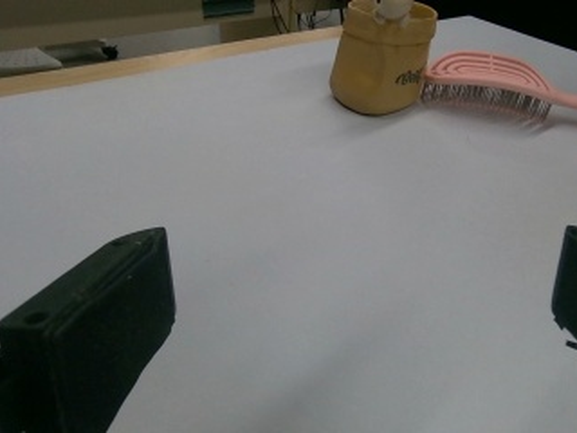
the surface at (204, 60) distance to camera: 0.42 metres
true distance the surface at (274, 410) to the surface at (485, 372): 0.09 metres
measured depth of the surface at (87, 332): 0.06 metres
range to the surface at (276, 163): 0.27 metres
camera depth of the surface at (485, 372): 0.16 metres
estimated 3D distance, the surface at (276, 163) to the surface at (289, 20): 1.57 metres
